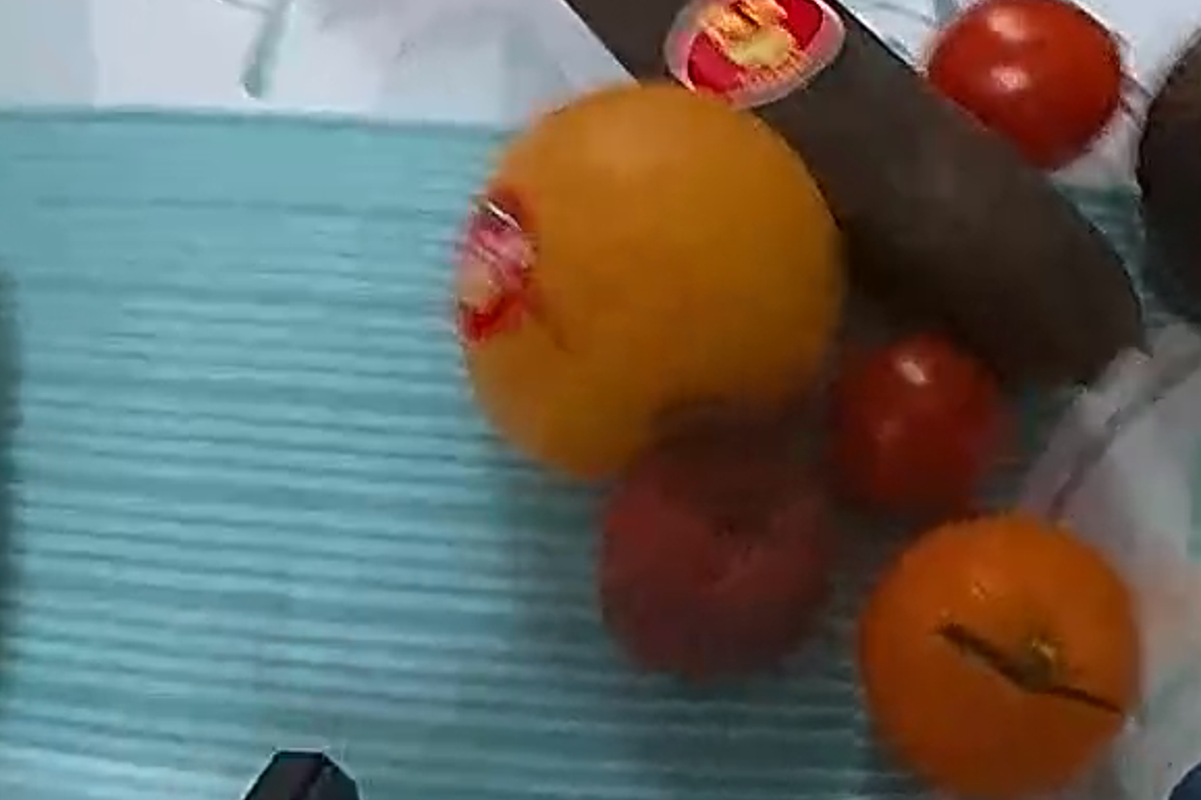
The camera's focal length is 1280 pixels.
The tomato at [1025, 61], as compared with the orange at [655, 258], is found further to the right in the image.
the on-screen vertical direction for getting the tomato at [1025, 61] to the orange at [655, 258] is down
